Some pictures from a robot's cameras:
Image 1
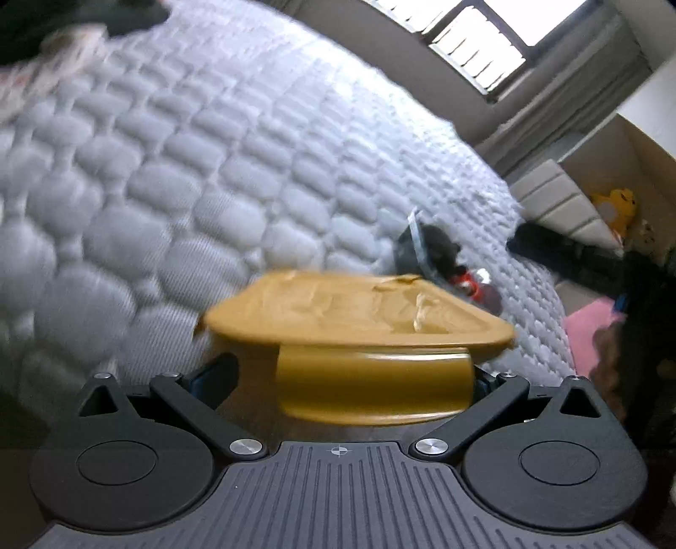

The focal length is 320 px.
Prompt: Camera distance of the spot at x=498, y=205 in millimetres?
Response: About 988 mm

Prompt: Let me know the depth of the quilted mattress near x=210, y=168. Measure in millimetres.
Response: About 299 mm

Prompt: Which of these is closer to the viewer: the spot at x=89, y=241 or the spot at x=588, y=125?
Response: The spot at x=89, y=241

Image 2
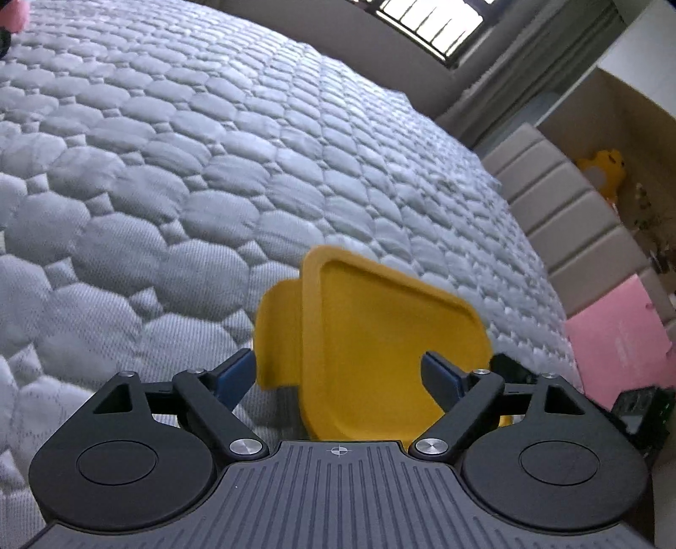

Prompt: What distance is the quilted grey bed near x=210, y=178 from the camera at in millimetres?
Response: About 290 mm

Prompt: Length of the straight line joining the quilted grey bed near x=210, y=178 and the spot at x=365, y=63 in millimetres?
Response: About 1838 mm

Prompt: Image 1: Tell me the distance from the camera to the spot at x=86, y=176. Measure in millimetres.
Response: About 200 mm

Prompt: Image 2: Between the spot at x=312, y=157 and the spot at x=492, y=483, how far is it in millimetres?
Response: About 438 mm

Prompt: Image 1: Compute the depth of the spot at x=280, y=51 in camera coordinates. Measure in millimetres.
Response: About 646 mm

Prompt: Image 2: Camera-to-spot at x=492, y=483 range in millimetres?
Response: About 46 mm

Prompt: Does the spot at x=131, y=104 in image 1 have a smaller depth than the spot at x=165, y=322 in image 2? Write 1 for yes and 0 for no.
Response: 0

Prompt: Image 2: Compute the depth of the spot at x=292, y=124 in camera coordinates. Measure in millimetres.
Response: About 452 mm

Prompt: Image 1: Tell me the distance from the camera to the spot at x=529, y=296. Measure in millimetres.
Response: About 720 mm

